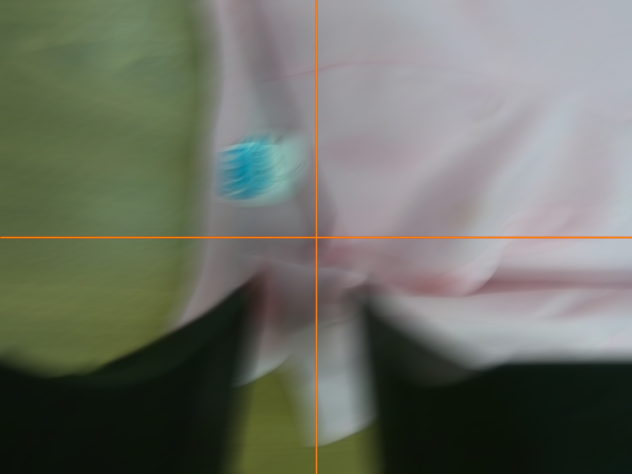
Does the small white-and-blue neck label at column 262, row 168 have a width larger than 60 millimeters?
no
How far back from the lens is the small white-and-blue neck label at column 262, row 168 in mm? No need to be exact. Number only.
158
